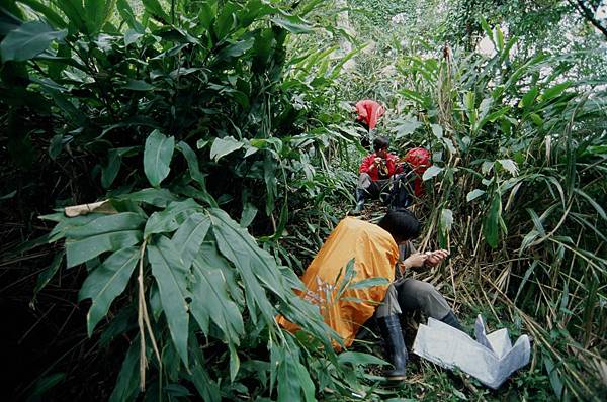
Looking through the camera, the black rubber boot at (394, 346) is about 2.52 m away.
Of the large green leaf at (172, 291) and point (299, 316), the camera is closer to the large green leaf at (172, 291).
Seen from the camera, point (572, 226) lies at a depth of 2.89 m.
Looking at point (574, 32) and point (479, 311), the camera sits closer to point (479, 311).
